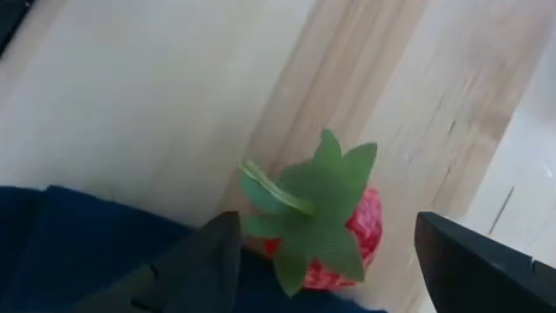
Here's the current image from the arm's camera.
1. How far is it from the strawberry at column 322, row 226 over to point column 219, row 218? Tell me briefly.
2.9 centimeters or so.
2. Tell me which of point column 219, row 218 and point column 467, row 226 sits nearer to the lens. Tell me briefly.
Point column 219, row 218, I think.
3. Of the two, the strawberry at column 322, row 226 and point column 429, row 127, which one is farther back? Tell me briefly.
Farther: point column 429, row 127
